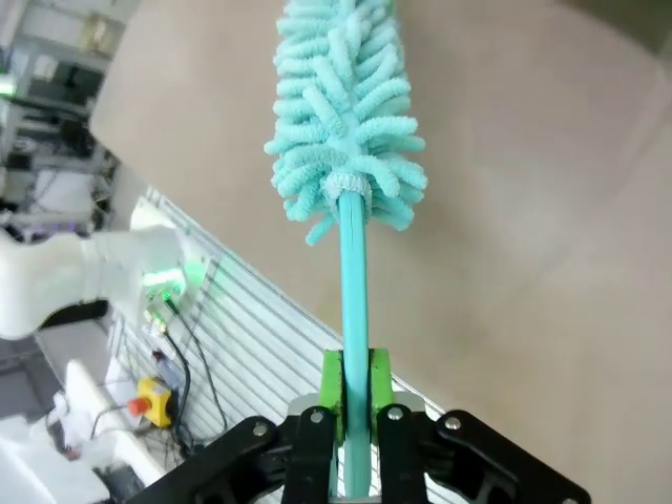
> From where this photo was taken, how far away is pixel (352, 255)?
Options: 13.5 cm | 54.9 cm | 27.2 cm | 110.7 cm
13.5 cm
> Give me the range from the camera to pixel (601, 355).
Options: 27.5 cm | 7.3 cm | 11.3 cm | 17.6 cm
27.5 cm
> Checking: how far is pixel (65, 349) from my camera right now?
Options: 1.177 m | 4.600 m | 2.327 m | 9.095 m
2.327 m
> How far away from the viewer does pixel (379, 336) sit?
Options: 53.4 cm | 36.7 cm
36.7 cm
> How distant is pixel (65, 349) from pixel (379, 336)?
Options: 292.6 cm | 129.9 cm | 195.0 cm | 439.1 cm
292.6 cm
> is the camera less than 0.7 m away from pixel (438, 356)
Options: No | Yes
Yes
